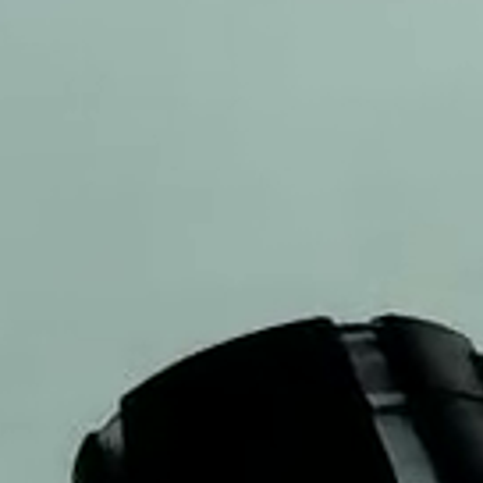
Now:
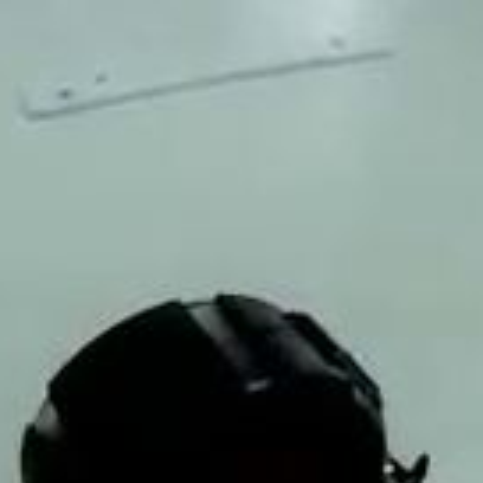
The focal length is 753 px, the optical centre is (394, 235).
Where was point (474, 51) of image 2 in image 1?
out of view
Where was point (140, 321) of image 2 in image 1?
[268, 340]
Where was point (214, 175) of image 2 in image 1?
[398, 62]
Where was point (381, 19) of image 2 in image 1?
out of view
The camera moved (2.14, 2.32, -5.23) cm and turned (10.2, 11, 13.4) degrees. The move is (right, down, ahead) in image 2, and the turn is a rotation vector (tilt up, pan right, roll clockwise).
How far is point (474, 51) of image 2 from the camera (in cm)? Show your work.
In image 1: out of view, so can't triangulate
Depth ≈ 66.4 cm
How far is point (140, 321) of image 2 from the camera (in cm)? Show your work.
In image 1: (268, 340)
Lens distortion: too large to triangulate
Depth ≈ 15.7 cm
